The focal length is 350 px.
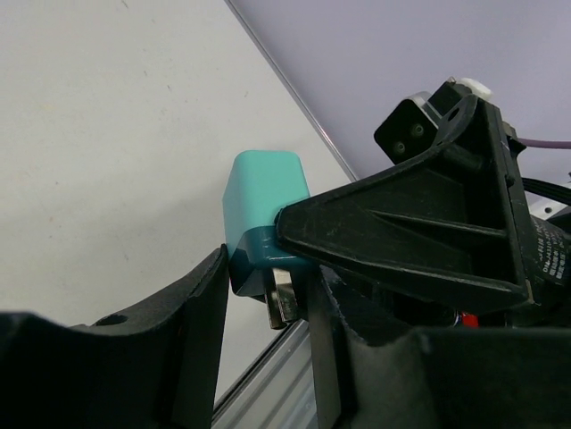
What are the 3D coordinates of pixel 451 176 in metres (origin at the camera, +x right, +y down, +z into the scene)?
(0.070, -0.017, 0.145)

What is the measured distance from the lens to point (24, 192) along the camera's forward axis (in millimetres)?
337

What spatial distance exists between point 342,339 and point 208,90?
1.847 feet

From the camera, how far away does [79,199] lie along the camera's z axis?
366 mm

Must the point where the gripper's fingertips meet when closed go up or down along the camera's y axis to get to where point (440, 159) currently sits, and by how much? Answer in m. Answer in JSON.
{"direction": "up", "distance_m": 0.041}

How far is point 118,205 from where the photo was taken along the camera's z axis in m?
0.390

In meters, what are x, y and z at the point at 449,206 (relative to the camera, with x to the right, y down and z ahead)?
(0.065, -0.004, 0.138)

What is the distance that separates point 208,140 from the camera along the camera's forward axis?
0.516 meters

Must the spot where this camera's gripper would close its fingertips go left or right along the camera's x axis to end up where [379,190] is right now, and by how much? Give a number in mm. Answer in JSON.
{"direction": "right", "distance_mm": 41}

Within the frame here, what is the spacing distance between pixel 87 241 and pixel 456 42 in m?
0.633

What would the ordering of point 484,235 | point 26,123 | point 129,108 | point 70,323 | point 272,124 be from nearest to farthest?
point 484,235
point 70,323
point 26,123
point 129,108
point 272,124

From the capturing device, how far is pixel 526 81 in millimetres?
557

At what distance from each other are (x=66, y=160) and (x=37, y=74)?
114mm

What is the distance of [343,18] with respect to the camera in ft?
2.200

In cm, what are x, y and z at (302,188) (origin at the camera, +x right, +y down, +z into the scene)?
(0.7, -1.0, 12.6)

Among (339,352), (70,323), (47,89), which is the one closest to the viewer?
(339,352)

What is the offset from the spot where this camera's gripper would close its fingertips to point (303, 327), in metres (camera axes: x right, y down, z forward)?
(0.033, 0.133, 0.326)

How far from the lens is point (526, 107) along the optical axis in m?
0.570

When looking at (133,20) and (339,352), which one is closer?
(339,352)

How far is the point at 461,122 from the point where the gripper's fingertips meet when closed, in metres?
0.102

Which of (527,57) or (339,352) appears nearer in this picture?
(339,352)

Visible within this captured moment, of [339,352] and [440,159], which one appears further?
[440,159]

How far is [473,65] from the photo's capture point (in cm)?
58.8

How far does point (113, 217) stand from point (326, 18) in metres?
0.570

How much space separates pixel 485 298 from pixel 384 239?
0.119ft

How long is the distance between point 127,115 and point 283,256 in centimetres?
41.6

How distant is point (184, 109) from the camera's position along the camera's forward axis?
51.4cm
